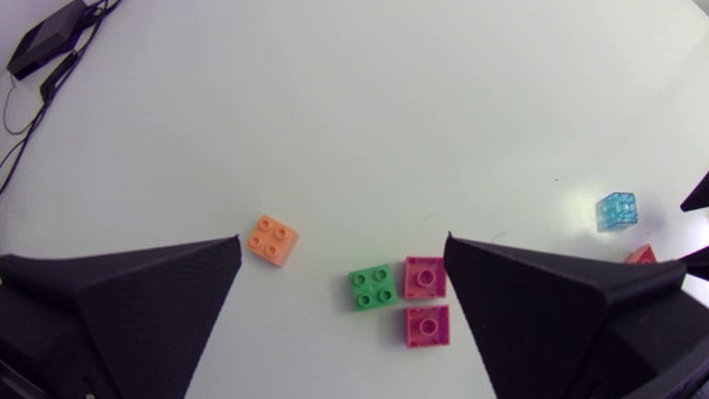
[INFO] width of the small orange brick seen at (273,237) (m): 0.035
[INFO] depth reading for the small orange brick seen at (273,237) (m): 0.252
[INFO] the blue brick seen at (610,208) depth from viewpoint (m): 0.229
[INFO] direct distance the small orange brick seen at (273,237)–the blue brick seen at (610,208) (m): 0.313
